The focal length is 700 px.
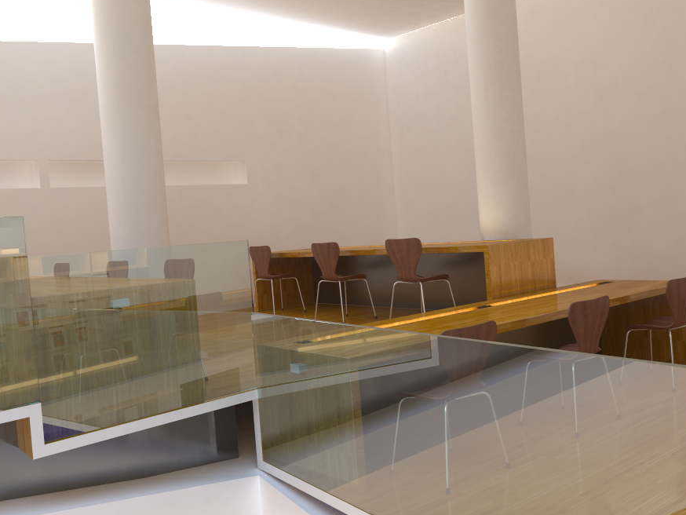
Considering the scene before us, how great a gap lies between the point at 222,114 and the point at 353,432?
545 centimetres

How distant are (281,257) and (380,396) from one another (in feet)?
14.0

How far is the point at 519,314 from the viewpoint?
13.0 ft

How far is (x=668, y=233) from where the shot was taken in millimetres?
6365

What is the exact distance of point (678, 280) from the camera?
4.36 metres

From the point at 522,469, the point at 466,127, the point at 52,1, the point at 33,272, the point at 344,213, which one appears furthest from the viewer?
the point at 344,213

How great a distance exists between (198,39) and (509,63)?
3622mm

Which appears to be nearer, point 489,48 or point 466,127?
point 489,48

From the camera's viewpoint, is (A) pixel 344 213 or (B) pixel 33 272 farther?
(A) pixel 344 213

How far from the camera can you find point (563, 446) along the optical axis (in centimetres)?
199

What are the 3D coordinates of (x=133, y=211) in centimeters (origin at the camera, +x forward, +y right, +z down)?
(509, -152, -33)

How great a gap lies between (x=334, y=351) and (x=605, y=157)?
484 centimetres

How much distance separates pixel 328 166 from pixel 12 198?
3612 mm

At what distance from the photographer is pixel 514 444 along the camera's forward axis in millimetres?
2152

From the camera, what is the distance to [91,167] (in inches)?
275

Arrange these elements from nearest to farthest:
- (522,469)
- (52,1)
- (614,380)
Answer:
(614,380), (522,469), (52,1)

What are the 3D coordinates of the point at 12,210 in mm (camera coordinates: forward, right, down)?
(6325, -2977, -429)

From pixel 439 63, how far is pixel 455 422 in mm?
6749

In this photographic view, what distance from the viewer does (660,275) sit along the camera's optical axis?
646 centimetres

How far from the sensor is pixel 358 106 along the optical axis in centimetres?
885

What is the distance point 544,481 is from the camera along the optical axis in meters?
2.06

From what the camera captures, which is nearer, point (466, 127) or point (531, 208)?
point (531, 208)

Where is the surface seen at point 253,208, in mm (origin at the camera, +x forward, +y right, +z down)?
(7882, -1006, -555)
